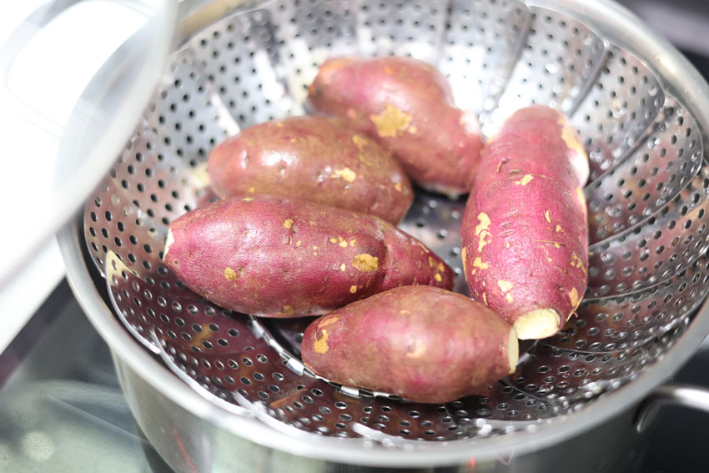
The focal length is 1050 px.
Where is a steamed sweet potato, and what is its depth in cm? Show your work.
Pixel: (294, 255)
Opposite edges: (167, 248), (450, 268)
Span in pixels = √((450 − 167)² + (268 − 248)²) = 284 px
Physical span ≈ 12.6 cm
Distance from the camera = focal length × physical span ÷ span in pixels = 1050 × 12.6 ÷ 284 = 46.6 cm
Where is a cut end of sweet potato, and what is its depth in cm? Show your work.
Pixel: (513, 350)
Opposite edges: (513, 328), (513, 372)
Span in pixels = 372 − 328 = 44 px
Physical span ≈ 1.9 cm
Distance from the camera = focal length × physical span ÷ span in pixels = 1050 × 1.9 ÷ 44 = 45.3 cm
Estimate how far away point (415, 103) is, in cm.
52.8
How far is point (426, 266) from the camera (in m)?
0.48
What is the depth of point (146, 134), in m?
0.52
